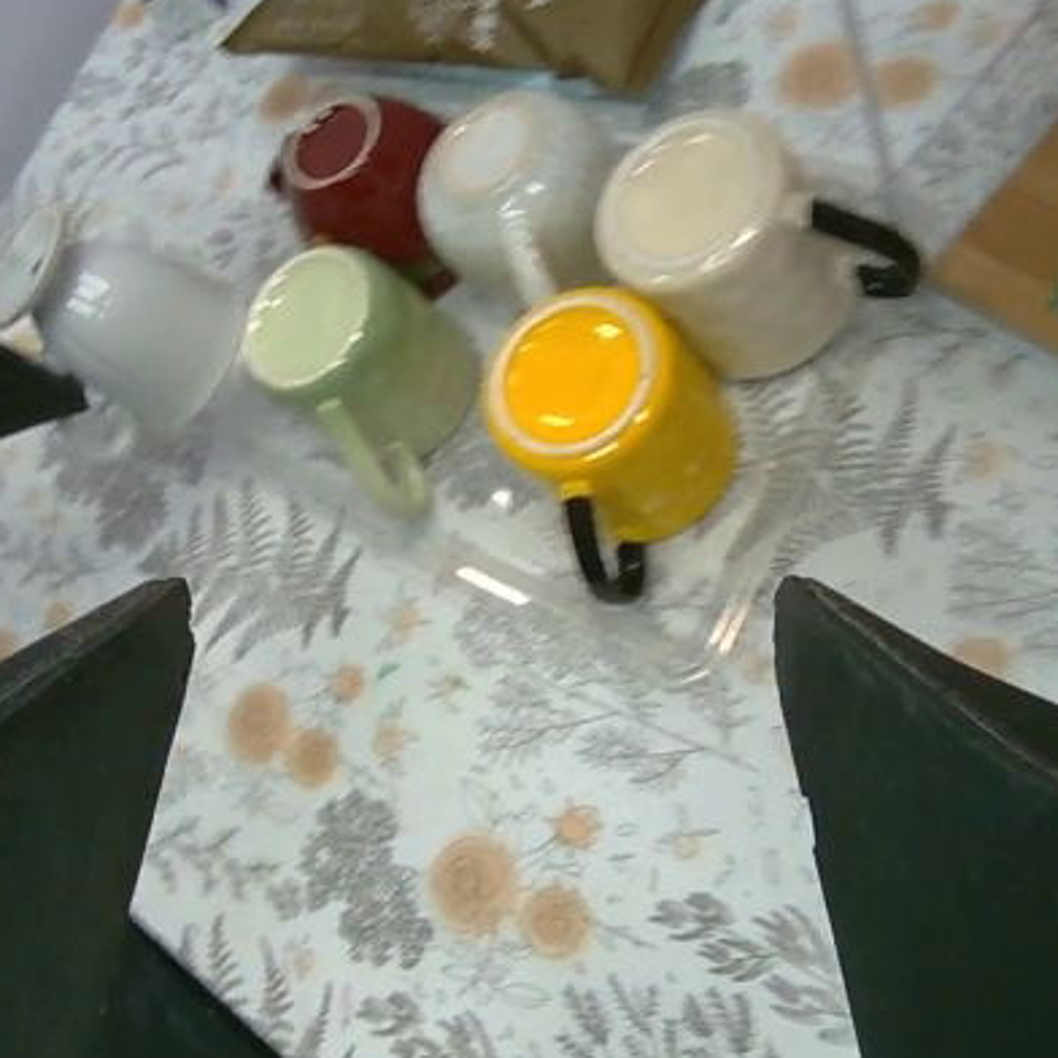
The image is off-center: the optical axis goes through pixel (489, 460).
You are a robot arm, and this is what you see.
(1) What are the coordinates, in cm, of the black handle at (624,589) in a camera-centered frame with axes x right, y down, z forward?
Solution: (5.7, 5.4, 44.5)
